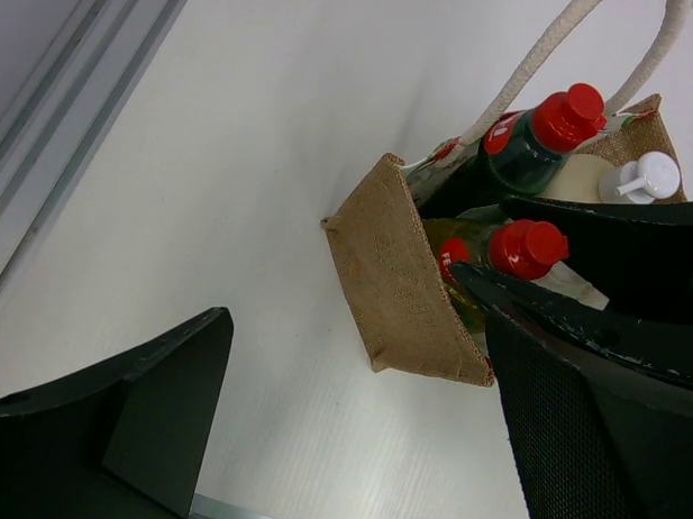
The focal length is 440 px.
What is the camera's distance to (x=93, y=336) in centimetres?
32.8

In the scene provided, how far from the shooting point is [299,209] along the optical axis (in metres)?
0.382

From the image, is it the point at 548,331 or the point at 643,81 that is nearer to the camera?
the point at 548,331

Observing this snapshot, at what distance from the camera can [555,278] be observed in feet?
0.742

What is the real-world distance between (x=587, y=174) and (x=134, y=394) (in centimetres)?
31.4

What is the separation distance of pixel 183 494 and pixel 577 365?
0.329 ft

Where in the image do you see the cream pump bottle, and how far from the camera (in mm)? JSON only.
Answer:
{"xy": [647, 176], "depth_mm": 262}

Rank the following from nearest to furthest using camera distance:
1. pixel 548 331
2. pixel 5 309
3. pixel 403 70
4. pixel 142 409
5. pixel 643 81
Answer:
pixel 142 409 < pixel 548 331 < pixel 643 81 < pixel 5 309 < pixel 403 70

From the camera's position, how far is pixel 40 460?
0.064 metres

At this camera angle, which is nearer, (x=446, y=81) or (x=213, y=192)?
(x=213, y=192)

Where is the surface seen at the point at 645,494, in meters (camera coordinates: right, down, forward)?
(0.045, 0.036, 0.065)

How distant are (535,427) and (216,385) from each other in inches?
3.60

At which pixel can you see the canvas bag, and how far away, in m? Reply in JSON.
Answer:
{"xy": [397, 278], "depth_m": 0.288}

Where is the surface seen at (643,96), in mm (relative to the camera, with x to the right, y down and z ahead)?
(342, -189, 497)

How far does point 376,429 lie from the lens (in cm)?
36.6

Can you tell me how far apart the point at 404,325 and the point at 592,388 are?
0.224 meters

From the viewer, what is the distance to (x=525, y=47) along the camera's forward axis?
46.9cm

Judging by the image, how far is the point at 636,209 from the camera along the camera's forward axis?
19.4 cm

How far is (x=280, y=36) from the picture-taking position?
405 mm
